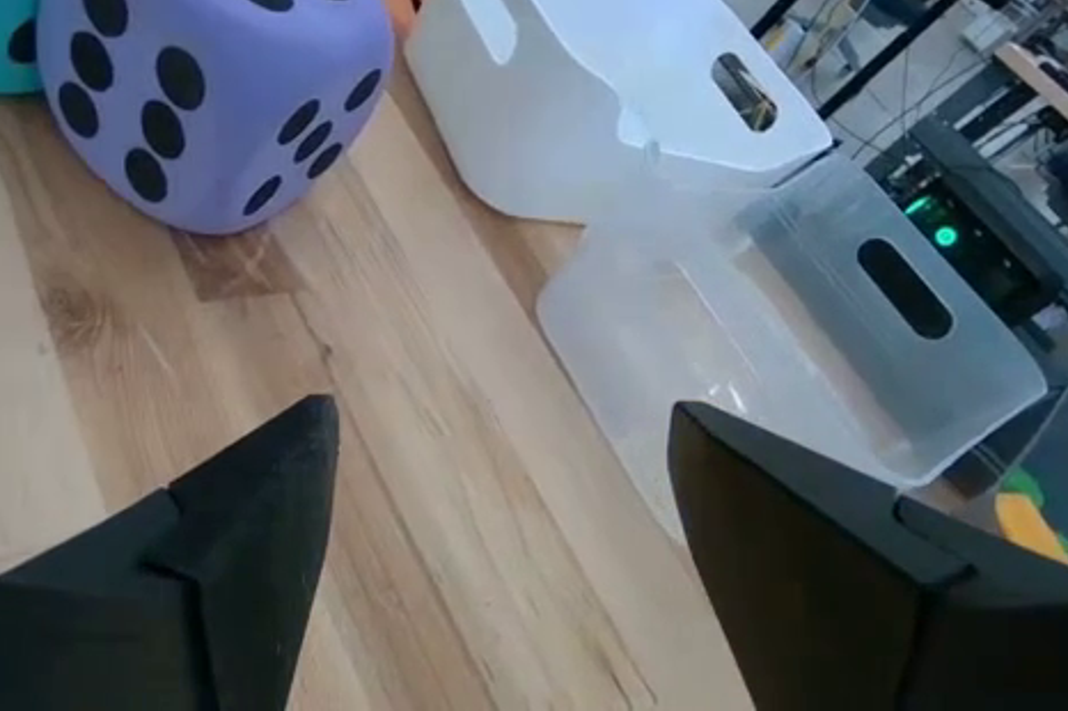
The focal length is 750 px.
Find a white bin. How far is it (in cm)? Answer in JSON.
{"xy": [523, 60], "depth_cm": 29.6}
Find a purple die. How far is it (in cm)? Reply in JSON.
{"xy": [218, 42], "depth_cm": 18.9}
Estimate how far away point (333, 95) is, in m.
0.220
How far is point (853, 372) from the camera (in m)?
0.410
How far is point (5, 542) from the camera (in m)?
0.164
